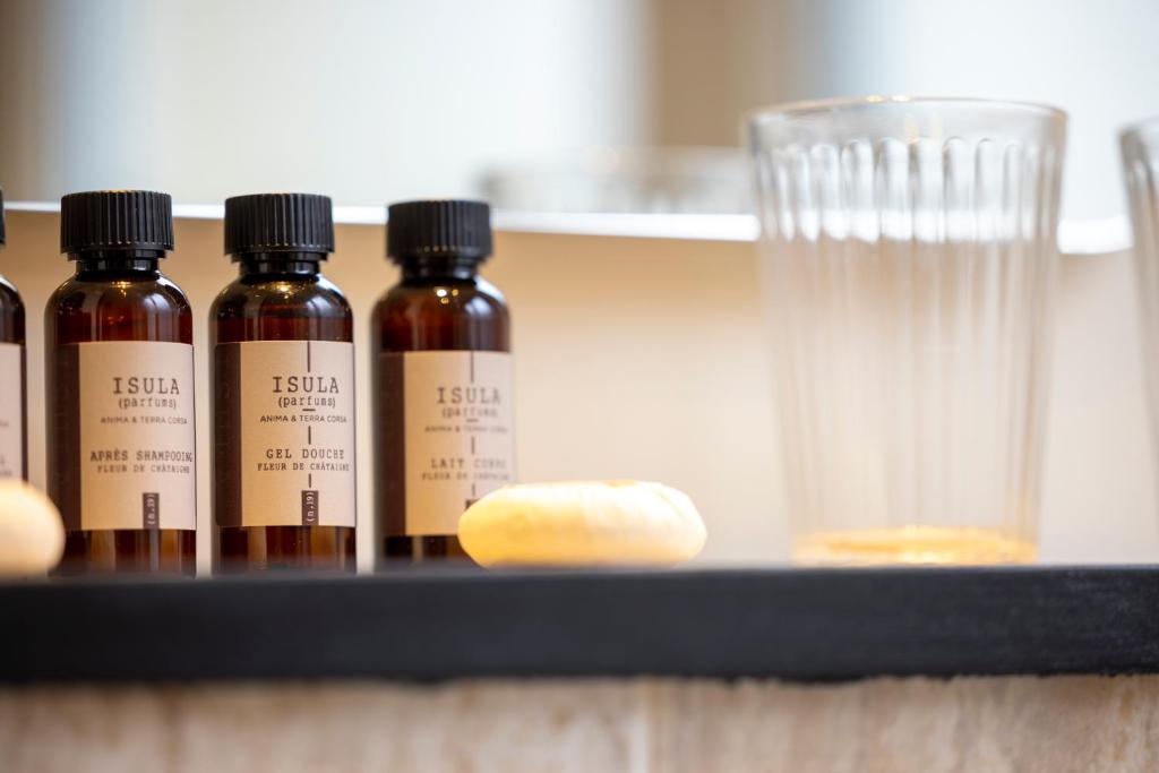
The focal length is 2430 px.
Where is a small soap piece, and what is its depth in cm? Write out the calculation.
Position in the image: (582, 525)
Opposite edges: (460, 527), (703, 523)
Apparent size = √((703 - 460)² + (527 - 523)²) = 243 px
True size ≈ 5.1 cm
Depth = focal length × true size / apparent size = 2430 × 5.1 / 243 = 51.0 cm
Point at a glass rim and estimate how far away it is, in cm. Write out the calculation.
Position in the image: (891, 101)
Opposite edges: (745, 111), (1065, 111)
Apparent size = 1065 - 745 = 320 px
True size ≈ 8.1 cm
Depth = focal length × true size / apparent size = 2430 × 8.1 / 320 = 61.5 cm
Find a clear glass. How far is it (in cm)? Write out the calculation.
Position in the image: (911, 320)
Opposite edges: (904, 97), (918, 560)
Apparent size = √((918 - 904)² + (560 - 97)²) = 463 px
True size ≈ 11.5 cm
Depth = focal length × true size / apparent size = 2430 × 11.5 / 463 = 60.4 cm
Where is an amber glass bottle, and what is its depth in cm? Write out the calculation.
Position in the image: (121, 389)
Opposite edges: (110, 191), (128, 570)
Apparent size = √((128 - 110)² + (570 - 191)²) = 379 px
True size ≈ 8.5 cm
Depth = focal length × true size / apparent size = 2430 × 8.5 / 379 = 54.5 cm
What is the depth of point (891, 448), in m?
0.600
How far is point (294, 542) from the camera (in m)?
0.556
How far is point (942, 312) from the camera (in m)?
0.602
